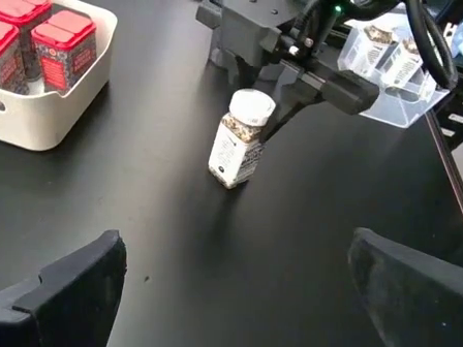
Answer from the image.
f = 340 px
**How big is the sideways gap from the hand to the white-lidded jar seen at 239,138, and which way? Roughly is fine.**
right 2 centimetres

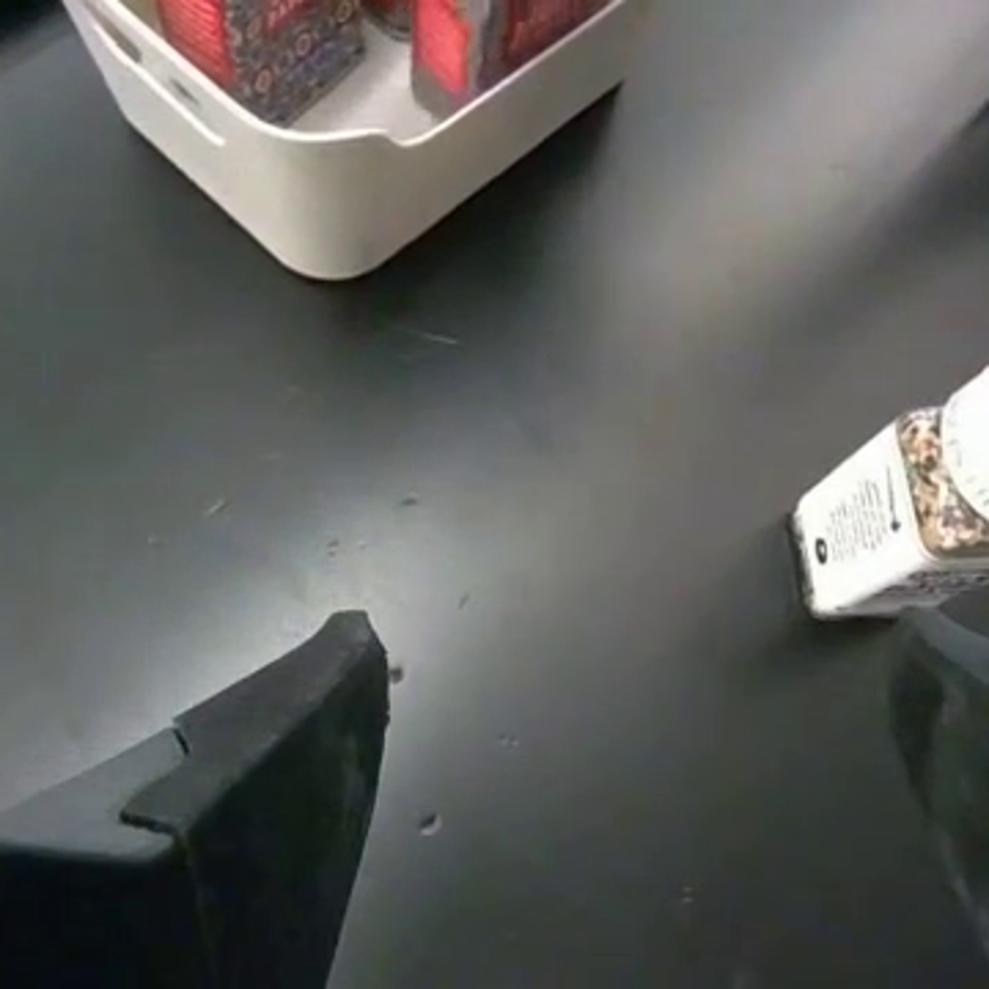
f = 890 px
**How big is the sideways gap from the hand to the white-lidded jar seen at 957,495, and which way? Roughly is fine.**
right 9 centimetres

